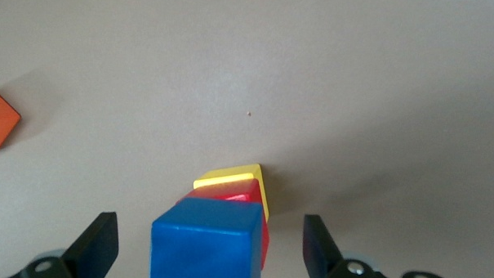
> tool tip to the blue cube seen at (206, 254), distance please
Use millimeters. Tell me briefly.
Close to 20 mm.
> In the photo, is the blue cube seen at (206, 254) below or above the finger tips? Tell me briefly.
In the photo, the blue cube seen at (206, 254) is below the finger tips.
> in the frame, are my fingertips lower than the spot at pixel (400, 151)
Yes.
